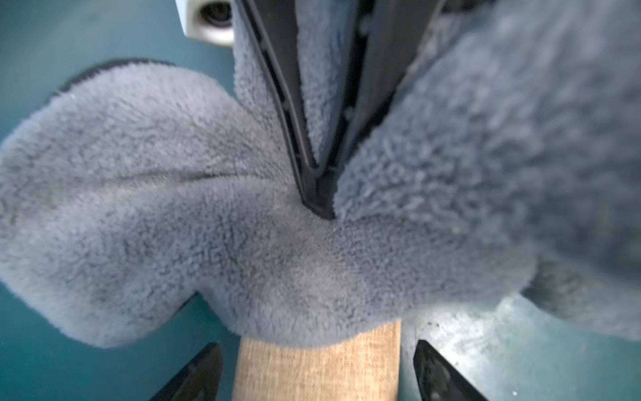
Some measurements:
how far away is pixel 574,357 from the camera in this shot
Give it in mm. around 100 millimeters
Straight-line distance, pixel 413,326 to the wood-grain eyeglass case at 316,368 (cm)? around 5.3 centimeters
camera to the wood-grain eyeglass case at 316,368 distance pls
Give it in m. around 0.086 meters
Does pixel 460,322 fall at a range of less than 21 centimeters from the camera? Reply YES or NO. YES
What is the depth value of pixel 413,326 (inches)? around 4.3 inches
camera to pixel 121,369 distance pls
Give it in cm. around 12.0 centimeters
